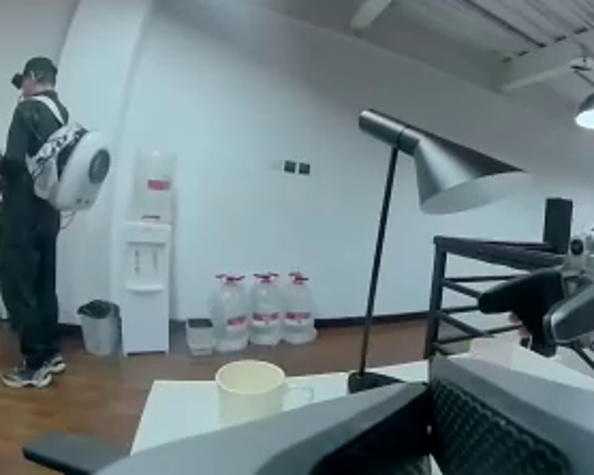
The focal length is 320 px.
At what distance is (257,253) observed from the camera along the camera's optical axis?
2.575 metres

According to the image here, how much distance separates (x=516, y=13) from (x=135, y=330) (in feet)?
11.982

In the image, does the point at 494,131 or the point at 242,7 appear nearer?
the point at 242,7

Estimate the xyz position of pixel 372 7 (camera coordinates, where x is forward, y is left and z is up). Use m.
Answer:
(2.115, -0.469, 1.773)

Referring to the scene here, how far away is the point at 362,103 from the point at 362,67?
0.326 meters

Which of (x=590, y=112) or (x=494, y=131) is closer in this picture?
(x=590, y=112)

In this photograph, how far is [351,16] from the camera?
7.909 ft

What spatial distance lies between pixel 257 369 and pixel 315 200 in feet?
7.292

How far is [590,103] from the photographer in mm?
1464

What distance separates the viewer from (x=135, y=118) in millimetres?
2297

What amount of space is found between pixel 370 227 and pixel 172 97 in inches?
72.61

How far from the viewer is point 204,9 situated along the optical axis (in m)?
2.278

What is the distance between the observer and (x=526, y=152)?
284.9 cm

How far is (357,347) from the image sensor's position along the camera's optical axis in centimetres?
241.7

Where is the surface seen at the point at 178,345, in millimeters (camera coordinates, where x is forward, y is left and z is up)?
(2297, 837, -733)

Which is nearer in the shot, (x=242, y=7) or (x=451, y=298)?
(x=242, y=7)

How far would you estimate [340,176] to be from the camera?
2.617m

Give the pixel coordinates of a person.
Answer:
(37, 215)
